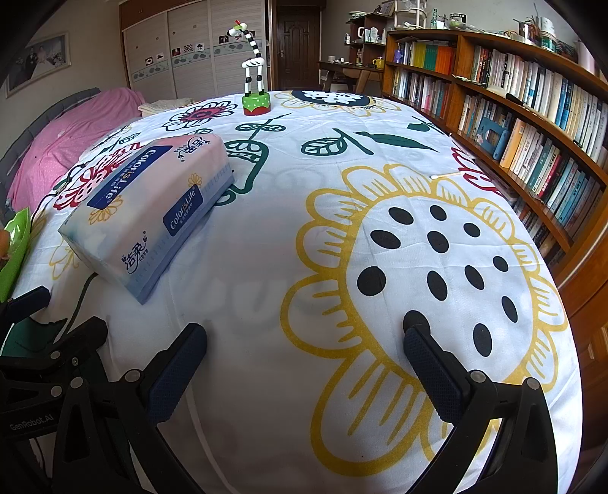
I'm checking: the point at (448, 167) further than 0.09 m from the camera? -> Yep.
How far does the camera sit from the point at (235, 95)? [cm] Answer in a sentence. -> From the lens, the point at (235, 95) is about 41.4 cm away.
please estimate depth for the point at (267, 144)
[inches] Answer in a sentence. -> Measured from the camera, the point at (267, 144) is 9.3 in away.
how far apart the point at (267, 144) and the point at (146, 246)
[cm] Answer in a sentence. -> The distance from the point at (267, 144) to the point at (146, 246) is 17.8 cm.
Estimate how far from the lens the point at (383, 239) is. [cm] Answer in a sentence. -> The estimated depth of the point at (383, 239) from the camera is 15.0 cm.
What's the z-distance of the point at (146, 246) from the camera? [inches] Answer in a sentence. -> The z-distance from the camera to the point at (146, 246) is 4.4 in.
